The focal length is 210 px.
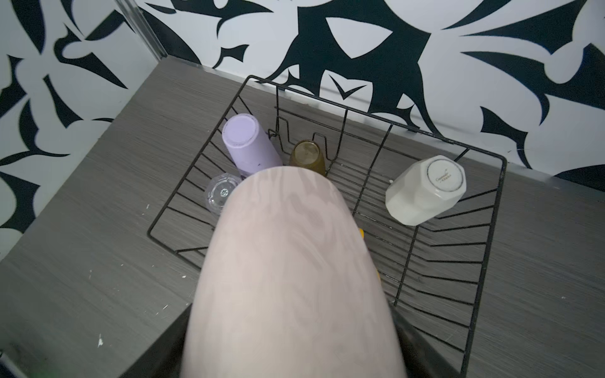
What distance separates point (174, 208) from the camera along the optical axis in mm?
472

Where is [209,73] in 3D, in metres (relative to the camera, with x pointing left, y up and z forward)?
(0.223, 0.312, 0.598)

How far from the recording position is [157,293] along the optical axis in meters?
0.412

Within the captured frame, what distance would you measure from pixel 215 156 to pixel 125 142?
0.839 ft

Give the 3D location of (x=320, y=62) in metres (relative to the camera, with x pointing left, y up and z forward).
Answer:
(-0.069, 0.262, 0.459)

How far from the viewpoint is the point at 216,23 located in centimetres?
50.0

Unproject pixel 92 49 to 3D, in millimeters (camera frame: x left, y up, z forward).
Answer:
(503, 342, 543)

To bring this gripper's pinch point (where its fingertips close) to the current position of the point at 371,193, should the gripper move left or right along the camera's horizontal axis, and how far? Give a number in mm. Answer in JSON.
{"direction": "right", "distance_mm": 170}

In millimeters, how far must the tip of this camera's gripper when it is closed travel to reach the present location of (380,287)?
44

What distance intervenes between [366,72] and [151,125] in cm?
54.1

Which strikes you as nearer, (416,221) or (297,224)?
(297,224)

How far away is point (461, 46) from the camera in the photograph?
0.328 m

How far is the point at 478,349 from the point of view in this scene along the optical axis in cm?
33.1

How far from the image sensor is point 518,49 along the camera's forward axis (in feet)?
0.992

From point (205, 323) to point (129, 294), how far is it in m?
0.485

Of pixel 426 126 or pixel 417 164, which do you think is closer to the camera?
pixel 417 164

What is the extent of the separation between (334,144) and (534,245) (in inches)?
15.49

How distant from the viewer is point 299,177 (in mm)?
98

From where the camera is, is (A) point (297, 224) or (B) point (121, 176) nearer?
(A) point (297, 224)

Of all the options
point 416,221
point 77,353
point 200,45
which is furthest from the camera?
point 200,45

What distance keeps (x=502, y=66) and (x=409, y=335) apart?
1.464ft

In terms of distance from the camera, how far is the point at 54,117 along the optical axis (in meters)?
0.523

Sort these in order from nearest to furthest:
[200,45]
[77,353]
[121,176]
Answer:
[77,353] < [121,176] < [200,45]

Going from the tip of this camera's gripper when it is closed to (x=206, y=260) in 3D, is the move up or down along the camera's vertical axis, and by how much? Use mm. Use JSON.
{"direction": "up", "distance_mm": 26}

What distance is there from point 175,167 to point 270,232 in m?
0.514

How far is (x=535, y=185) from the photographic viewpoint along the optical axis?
0.406m

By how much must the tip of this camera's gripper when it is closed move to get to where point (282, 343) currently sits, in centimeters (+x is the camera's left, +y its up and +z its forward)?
(0.1, 1.5, -4.2)
